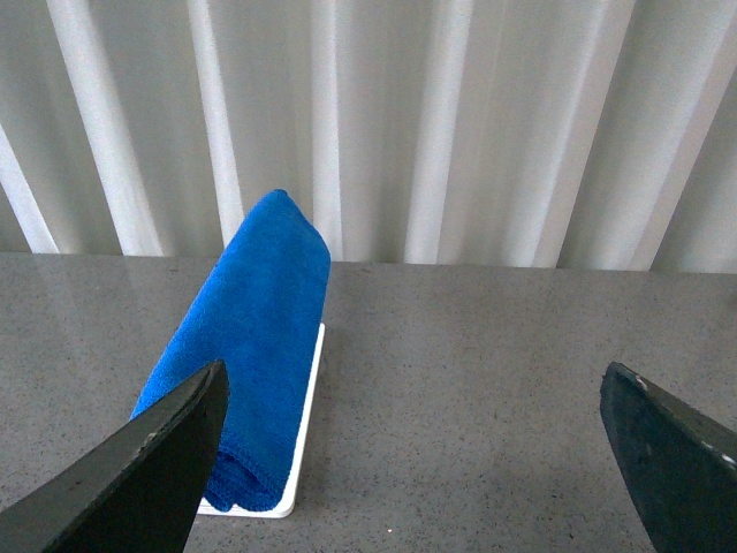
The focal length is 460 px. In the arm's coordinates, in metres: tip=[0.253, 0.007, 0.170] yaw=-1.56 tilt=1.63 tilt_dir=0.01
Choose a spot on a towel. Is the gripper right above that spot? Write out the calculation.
Towel: pixel (248, 347)
Going straight down, the gripper lands: below the image
Error right in the image: about -0.086 m
Error up in the image: about 0.178 m
Image right, in the arm's axes = (cos(yaw), sin(yaw)) = (cos(-1.56), sin(-1.56)) = (0.011, -1.000)
Image up, in the arm's axes = (-sin(yaw), cos(yaw)) = (1.000, 0.011)
Move = error right * image right + error up * image up = -0.086 * (0.011, -1.000) + 0.178 * (1.000, 0.011) = (0.177, 0.088) m
Goal = tip + move = (0.253, 0.007) + (0.177, 0.088) = (0.430, 0.095) m
Length of the move = sqrt(0.177^2 + 0.088^2) = 0.198 m
Lined up (within 0.02 m)? 0.198 >= 0.02, so no
